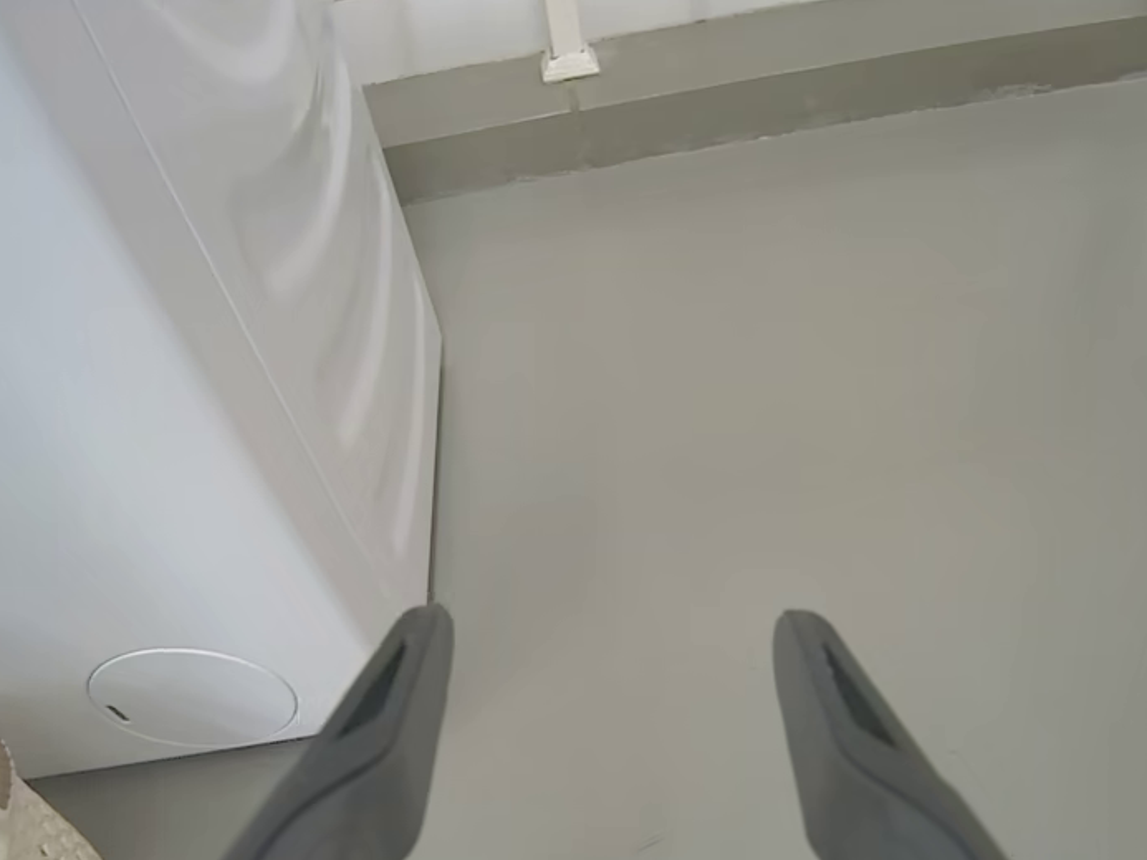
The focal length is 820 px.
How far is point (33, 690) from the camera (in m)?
0.408
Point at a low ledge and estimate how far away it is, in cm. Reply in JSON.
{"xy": [1017, 30], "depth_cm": 84.3}
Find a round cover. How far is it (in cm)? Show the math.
Location: (189, 695)
Edge pixels: (90, 700), (297, 700)
Apparent size = 297 - 90 = 207 px
True size ~ 10.5 cm
Distance from the camera = focal length * true size / apparent size = 820 * 10.5 / 207 = 41.6 cm
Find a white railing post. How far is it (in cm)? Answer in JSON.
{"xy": [558, 5], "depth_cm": 87.9}
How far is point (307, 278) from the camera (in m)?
0.399
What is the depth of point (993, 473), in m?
0.539
